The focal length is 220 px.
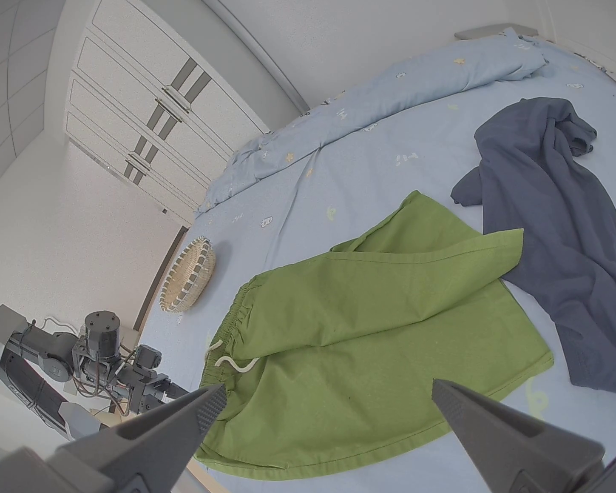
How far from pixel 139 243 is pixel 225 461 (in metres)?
3.600

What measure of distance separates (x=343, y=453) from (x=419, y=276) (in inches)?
9.37

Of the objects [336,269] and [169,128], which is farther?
[169,128]

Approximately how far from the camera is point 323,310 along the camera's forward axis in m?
0.303

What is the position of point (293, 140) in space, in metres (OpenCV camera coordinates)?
(-0.059, -0.404, 0.812)

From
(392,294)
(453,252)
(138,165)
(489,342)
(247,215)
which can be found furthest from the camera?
(138,165)

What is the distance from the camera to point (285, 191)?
67.9 cm

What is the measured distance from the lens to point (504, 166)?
0.236 metres

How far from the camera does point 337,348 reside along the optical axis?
10.84 inches

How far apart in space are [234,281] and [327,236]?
283mm

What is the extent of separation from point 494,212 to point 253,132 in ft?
4.631

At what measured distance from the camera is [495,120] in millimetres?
292

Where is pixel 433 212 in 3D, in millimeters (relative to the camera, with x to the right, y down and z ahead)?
(189, -57, 305)

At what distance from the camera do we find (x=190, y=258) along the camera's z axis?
78.0 cm

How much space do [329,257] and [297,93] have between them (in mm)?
1652

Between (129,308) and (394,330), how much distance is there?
3564mm

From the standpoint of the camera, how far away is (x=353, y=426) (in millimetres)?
200

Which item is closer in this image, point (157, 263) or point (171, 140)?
point (171, 140)

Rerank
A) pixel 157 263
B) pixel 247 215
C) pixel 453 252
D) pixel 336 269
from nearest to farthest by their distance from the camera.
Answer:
pixel 453 252 < pixel 336 269 < pixel 247 215 < pixel 157 263

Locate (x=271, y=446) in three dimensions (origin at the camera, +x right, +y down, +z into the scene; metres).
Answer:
(-0.056, 0.275, 0.230)

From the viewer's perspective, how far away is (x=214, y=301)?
569mm

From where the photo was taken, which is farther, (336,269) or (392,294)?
(336,269)

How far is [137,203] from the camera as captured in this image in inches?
115.24
